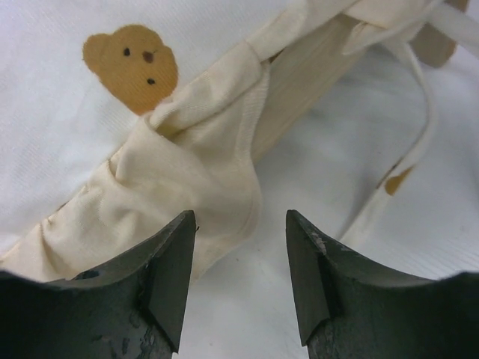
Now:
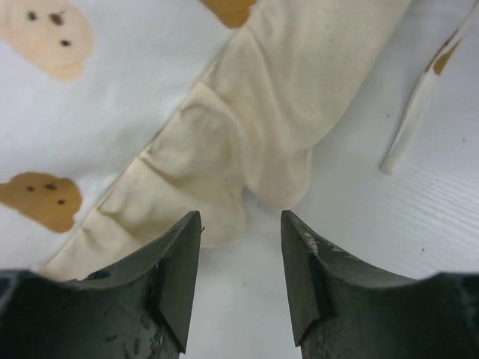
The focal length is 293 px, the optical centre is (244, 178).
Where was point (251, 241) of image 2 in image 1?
[223, 301]
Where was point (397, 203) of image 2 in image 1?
hidden
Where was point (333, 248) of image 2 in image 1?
on the gripper
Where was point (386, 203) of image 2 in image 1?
hidden
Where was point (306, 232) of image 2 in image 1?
on the gripper
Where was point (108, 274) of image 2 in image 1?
on the gripper
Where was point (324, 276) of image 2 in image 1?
on the gripper
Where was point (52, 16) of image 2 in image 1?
moved
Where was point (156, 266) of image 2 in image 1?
on the gripper
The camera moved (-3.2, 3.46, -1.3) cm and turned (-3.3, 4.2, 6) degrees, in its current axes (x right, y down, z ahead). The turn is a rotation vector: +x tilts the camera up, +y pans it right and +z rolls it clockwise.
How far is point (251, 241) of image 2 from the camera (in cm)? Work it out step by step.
Match in image 1: (223, 301)
Lens distortion: small
Corrected for the turn = (223, 301) rotated by (3.3, -4.2, -6) degrees = (214, 285)
Disparity in y = 285 − 241 = 44 px
Pixels from centre = 285 − 178 = 107 px
Depth = (focal length × move down − pixels from centre × move ahead) ÷ disparity = (293 × 3.46 − 107 × (-1.3)) ÷ 44 = (1013.78 − (-139.1)) ÷ 44 = 1152.88 ÷ 44 = 26.2 cm
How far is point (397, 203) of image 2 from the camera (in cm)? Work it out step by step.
Match in image 1: hidden, so can't triangulate
Depth by eye ≈ 21.8 cm
